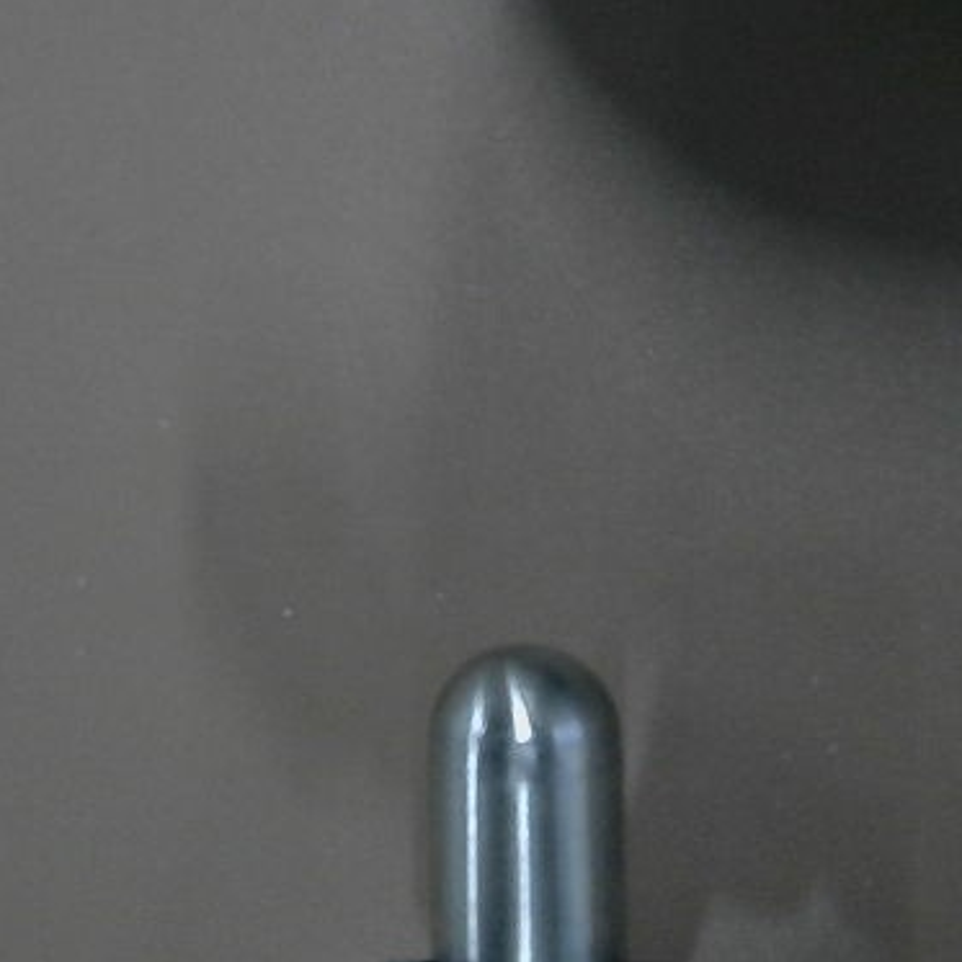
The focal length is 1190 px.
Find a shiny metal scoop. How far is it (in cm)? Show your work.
Location: (524, 736)
Edges: (434, 828), (620, 825)
Size in pixels = √((620 - 434)² + (828 - 825)²) = 186 px
Actual size ≈ 2.3 cm
Depth = focal length · actual size / size in pixels = 1190 · 2.3 / 186 = 14.7 cm
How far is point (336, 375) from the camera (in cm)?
18.0
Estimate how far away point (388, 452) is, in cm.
17.7
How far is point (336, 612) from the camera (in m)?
0.179
